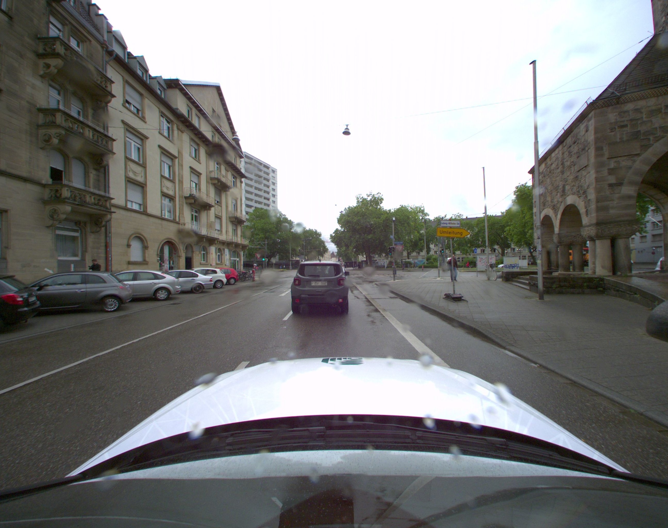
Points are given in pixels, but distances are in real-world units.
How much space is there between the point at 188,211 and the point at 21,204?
13.5 m

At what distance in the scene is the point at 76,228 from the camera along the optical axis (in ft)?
46.9

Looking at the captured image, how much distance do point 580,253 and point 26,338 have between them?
1985cm

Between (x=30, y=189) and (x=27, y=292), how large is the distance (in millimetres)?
9254

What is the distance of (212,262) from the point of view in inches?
1153

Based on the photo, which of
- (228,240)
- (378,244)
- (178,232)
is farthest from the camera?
(378,244)

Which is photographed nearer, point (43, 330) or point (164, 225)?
point (43, 330)

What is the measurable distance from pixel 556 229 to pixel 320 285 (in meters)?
12.3

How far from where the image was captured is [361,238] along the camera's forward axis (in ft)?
211

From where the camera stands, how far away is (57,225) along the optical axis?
1282 centimetres

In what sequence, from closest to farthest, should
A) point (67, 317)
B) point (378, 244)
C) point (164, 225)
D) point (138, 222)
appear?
point (67, 317) < point (138, 222) < point (164, 225) < point (378, 244)

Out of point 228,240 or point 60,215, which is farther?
point 228,240

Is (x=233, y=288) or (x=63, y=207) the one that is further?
(x=233, y=288)

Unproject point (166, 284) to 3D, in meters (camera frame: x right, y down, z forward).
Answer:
(-8.56, 1.07, 12.39)

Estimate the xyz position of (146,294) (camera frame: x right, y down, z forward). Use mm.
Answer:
(-9141, 1492, 11869)

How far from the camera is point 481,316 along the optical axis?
21.2ft

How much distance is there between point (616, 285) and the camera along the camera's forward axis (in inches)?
312

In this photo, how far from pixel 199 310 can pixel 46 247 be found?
10136 mm

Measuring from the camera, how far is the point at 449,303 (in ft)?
29.0

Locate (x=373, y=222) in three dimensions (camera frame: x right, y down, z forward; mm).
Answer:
(8643, -9886, 61806)

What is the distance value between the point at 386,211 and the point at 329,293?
192 ft

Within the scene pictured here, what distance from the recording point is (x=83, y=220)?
47.4ft

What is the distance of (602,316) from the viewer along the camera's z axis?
5738 millimetres
